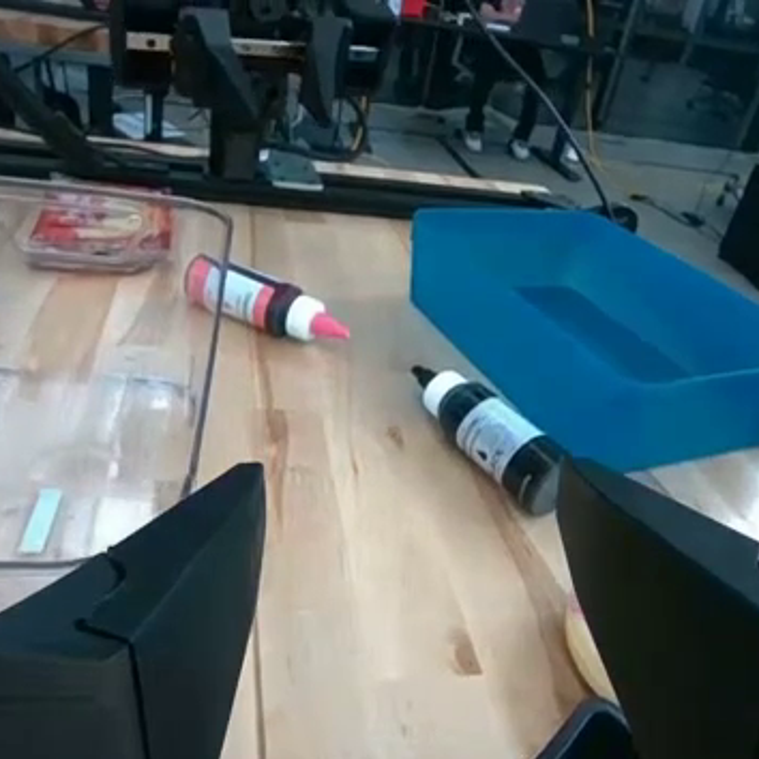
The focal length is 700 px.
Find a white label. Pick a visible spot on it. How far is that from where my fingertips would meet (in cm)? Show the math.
Where the fingertips would meet: at (431, 499), depth ≈ 10.9 cm
White label: at (492, 432), depth ≈ 36.3 cm
Ahead = object depth - fingertip depth = 36.3 - 10.9 = 25.4 cm
Right of the fingertips ≈ 5.6 cm
Down from the fingertips ≈ 0.8 cm
Distance = √(ahead² + right² + down²) = √(25.4² + 5.6² + 0.8²) = 26.0 cm
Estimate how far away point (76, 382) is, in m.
0.390
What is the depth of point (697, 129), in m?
4.546
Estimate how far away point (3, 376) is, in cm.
38.5
